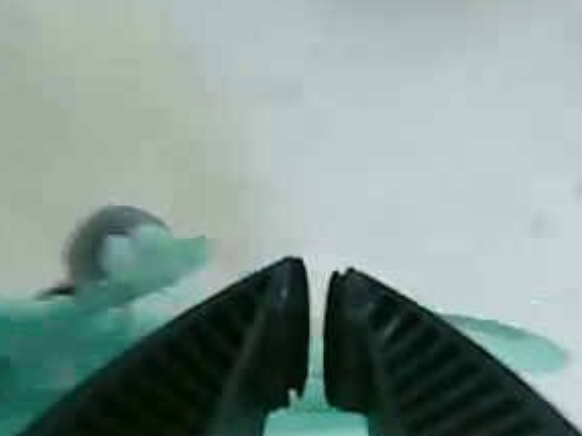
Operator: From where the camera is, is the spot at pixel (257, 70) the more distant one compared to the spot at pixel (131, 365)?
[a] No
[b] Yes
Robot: b
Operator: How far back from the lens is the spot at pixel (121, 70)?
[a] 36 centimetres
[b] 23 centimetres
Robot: a
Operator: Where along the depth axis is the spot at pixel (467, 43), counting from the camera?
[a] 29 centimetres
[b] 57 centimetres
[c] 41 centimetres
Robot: c
